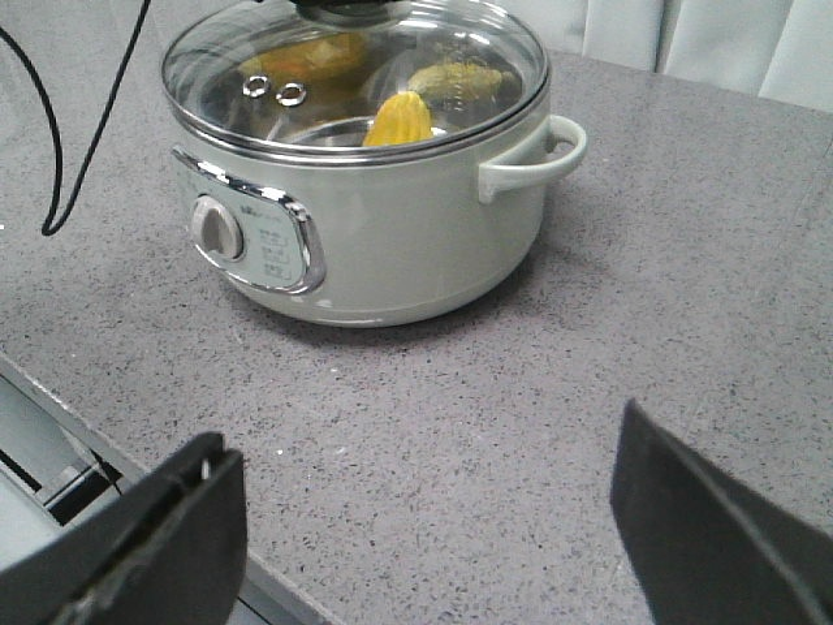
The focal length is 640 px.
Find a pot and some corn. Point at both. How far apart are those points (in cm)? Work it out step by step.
Pot: pixel (366, 162), depth ~ 32.0 cm
Corn: pixel (404, 117), depth ~ 45.6 cm
Gap across the image ~ 6.2 cm
Depth gap = 45.6 - 32.0 = 13.6 cm
Total distance = sqrt(gap across the image**2 + depth gap**2) = sqrt(6.2**2 + 13.6**2) = 14.9 cm
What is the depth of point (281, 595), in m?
0.308
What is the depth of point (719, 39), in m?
0.650
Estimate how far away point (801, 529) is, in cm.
7.7
